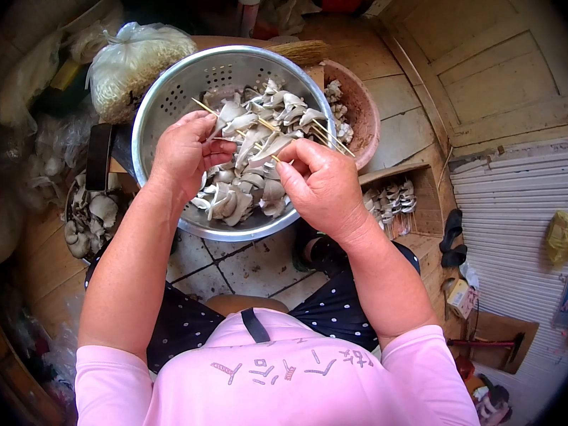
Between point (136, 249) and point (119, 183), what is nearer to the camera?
point (136, 249)

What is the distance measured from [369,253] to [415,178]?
0.67m

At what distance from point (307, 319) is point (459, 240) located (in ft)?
3.90

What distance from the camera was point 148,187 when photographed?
19.9cm

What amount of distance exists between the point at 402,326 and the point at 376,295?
0.07 metres

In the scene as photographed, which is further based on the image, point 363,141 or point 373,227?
point 363,141

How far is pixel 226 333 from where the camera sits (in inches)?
12.34

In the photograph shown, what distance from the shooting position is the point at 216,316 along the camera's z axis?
0.39 meters

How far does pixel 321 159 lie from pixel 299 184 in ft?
0.12

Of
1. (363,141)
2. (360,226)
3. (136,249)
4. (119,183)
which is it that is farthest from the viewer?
(363,141)

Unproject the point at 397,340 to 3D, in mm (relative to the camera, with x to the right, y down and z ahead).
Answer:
(155, 175, 232)

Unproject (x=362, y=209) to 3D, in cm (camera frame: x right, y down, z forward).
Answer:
(8.5, -0.3, 22.8)

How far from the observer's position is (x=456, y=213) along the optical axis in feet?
3.11

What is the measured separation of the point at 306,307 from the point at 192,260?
1.428 feet

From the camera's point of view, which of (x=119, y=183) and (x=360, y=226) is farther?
(x=119, y=183)

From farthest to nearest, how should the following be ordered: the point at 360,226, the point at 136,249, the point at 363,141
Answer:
the point at 363,141
the point at 360,226
the point at 136,249

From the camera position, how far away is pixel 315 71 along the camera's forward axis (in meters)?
0.49

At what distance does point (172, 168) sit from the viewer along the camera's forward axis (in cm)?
20.2

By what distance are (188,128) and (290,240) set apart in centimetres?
56.2

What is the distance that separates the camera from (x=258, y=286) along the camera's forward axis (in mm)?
729

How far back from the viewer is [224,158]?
0.28 metres

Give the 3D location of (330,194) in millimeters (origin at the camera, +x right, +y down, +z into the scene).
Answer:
(45, -17, 209)

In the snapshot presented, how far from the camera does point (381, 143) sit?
2.743 ft
